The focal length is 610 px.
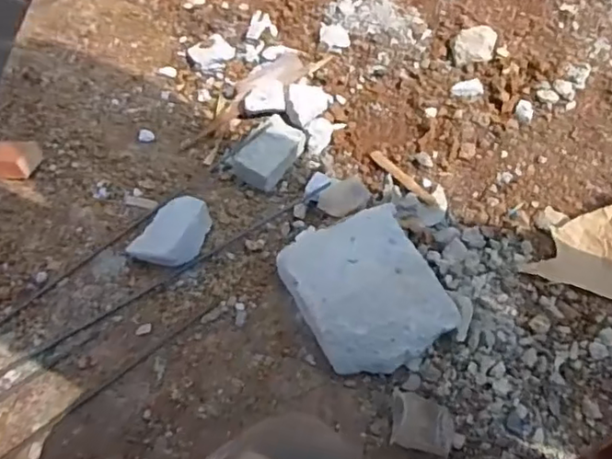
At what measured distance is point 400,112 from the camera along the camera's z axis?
3.936ft

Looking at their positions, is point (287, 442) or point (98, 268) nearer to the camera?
point (287, 442)

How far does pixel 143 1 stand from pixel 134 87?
29.0 cm

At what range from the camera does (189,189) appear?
1120 mm

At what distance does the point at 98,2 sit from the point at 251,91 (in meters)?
0.482

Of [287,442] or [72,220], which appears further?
[72,220]

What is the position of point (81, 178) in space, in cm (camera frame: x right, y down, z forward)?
(-38.4, -8.9, 112.9)

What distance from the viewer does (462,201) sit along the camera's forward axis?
3.491 feet

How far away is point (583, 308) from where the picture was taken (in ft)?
3.084

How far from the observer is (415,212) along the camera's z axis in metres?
1.053

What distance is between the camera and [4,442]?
35.88 inches

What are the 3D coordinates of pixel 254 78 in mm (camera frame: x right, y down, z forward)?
(-101, -304, 1252)

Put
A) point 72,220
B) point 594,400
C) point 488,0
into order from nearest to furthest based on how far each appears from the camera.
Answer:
point 594,400 → point 72,220 → point 488,0

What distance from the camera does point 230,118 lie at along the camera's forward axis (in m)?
1.212

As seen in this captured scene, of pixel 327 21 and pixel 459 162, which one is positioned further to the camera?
pixel 327 21

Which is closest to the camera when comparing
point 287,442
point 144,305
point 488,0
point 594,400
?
point 287,442

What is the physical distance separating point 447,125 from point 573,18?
406mm

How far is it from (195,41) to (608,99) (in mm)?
865

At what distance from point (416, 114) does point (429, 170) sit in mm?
135

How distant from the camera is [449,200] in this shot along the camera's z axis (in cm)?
107.3

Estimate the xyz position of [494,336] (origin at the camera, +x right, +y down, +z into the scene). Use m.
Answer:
(0.291, 0.165, 0.923)

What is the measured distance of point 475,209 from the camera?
41.36 inches

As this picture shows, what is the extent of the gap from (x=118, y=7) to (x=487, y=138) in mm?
873
